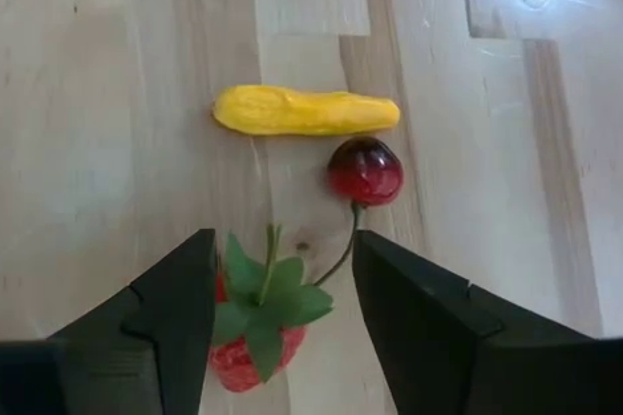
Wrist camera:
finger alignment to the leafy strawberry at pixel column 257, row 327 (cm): 1.0 left, 2.1 down
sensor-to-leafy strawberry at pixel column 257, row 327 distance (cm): 11.2
